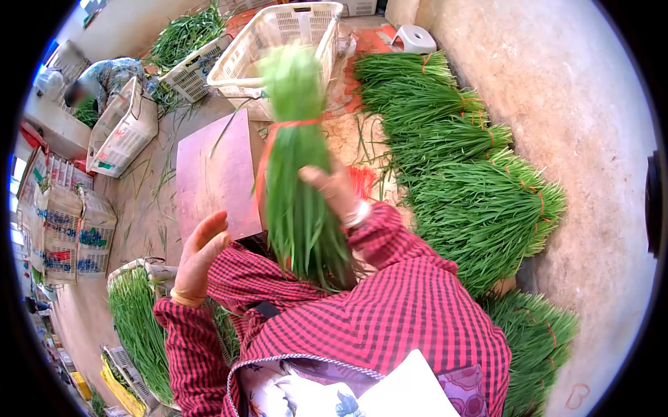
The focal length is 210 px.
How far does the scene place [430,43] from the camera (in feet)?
2.781

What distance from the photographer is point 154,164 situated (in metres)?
0.969

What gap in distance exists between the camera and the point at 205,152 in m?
0.632

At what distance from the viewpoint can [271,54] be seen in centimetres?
28.3

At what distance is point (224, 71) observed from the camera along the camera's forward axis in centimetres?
71.3

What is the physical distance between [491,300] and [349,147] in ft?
3.202

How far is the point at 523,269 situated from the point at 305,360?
1073 millimetres

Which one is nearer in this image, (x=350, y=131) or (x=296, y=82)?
(x=296, y=82)

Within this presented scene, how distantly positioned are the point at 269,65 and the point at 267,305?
1.487ft

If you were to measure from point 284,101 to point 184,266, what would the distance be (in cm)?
29.3

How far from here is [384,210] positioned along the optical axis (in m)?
0.348

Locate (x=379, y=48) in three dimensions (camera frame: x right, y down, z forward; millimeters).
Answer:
(266, -947, 1028)

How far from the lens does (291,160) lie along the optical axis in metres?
0.320

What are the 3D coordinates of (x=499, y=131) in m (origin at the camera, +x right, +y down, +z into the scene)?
(0.691, -0.305, 0.666)

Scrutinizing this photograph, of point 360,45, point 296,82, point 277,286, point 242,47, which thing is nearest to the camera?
point 296,82

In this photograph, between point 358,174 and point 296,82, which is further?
point 358,174

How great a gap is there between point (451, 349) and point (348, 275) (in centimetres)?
26.6

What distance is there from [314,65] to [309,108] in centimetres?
7.5

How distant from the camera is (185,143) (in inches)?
25.68

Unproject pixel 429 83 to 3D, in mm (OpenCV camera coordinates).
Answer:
(413, -533, 770)

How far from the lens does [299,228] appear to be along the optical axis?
354mm

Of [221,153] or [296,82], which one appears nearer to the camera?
[296,82]

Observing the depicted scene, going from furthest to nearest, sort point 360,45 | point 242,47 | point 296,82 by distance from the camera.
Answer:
1. point 360,45
2. point 242,47
3. point 296,82
